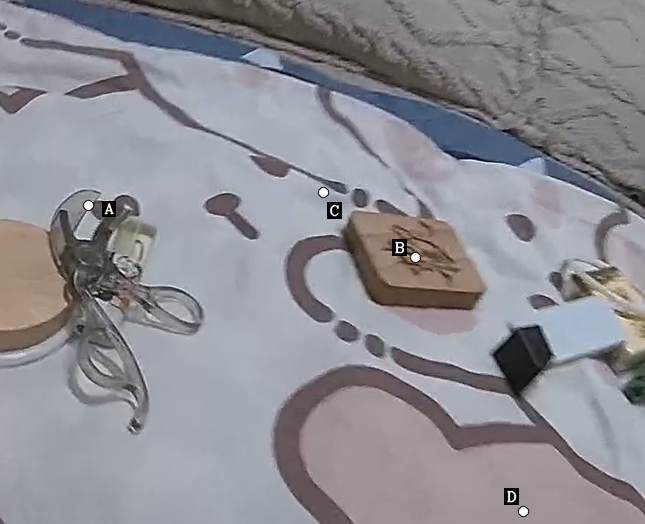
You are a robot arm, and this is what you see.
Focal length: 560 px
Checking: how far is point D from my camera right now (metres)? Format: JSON {"result_m": 0.227}
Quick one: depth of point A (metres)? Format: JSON {"result_m": 0.258}
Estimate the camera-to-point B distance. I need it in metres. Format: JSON {"result_m": 0.319}
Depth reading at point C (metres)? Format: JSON {"result_m": 0.346}
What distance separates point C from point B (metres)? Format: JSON {"result_m": 0.071}
